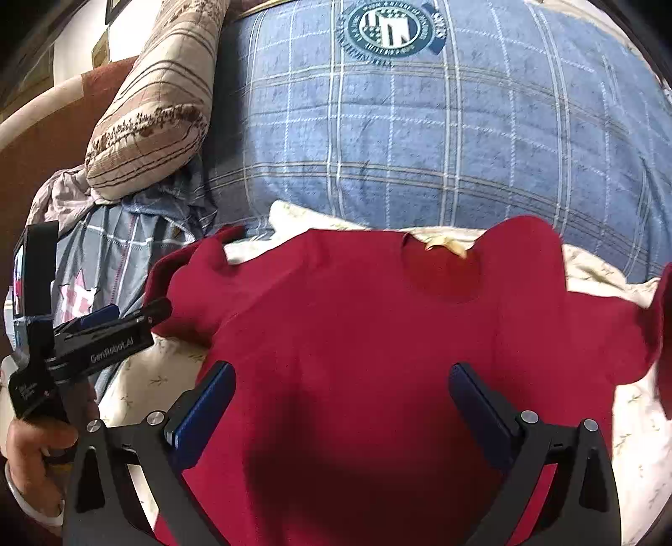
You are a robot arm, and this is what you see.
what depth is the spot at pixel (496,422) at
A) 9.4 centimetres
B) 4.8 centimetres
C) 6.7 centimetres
C

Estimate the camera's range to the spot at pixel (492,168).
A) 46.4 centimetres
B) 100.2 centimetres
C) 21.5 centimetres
C

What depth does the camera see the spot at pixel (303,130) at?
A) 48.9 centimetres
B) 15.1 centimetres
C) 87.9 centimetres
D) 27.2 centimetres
D

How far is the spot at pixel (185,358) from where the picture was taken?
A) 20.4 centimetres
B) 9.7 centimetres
A

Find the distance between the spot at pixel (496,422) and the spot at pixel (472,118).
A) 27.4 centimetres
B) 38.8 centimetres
A

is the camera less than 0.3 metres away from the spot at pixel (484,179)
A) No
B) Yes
B

